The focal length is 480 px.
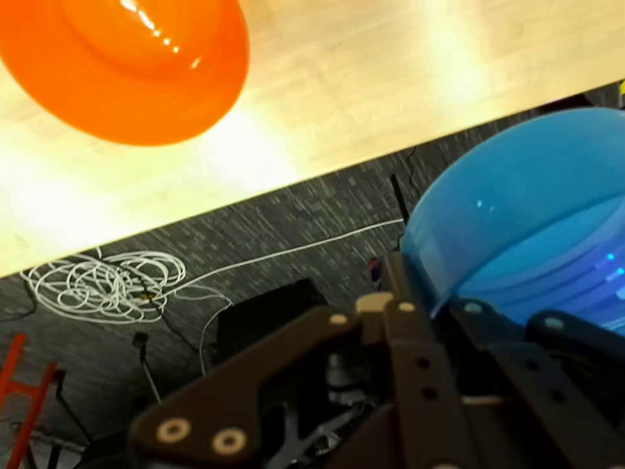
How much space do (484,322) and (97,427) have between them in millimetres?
3682

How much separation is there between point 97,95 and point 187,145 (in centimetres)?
7.9

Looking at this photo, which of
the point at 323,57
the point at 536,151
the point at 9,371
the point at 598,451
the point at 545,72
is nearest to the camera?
the point at 598,451

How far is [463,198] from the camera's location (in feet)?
0.442

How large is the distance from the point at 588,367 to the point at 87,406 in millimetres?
3410

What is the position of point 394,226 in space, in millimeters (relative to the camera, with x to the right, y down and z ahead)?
(361, -35, 2080)

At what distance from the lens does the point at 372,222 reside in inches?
80.36

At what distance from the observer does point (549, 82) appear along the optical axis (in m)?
0.328

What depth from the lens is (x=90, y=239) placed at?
0.408 meters

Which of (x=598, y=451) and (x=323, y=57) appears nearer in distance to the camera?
(x=598, y=451)

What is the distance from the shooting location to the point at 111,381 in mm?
2810

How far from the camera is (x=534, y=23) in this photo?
0.971ft

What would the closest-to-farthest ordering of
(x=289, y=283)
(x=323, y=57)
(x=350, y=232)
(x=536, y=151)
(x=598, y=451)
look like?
(x=598, y=451) → (x=536, y=151) → (x=323, y=57) → (x=350, y=232) → (x=289, y=283)

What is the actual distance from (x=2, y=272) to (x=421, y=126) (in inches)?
14.88

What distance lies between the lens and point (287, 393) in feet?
0.322

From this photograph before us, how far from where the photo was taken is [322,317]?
11.7 cm

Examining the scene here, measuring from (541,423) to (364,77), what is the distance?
0.271 metres

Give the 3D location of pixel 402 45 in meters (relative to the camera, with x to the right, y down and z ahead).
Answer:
(0.057, -0.119, 0.300)

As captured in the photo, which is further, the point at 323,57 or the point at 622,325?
the point at 323,57

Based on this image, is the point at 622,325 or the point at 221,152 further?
the point at 221,152

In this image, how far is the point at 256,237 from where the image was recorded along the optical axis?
6.678 feet

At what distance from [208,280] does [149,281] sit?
0.258m

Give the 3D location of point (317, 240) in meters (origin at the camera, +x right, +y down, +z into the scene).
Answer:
(0.022, 0.027, 2.093)
